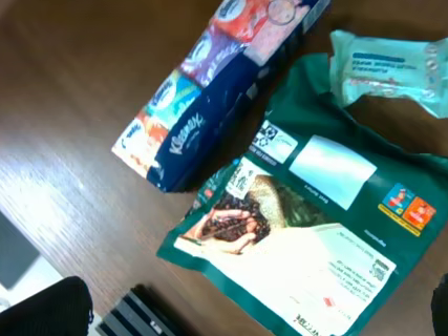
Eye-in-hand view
[INFO] the green food pouch at pixel (306, 232) forward distance from tips along the tool axis: 16 cm
[INFO] side offset from the gripper to the green food pouch at pixel (306, 232): right by 3 cm
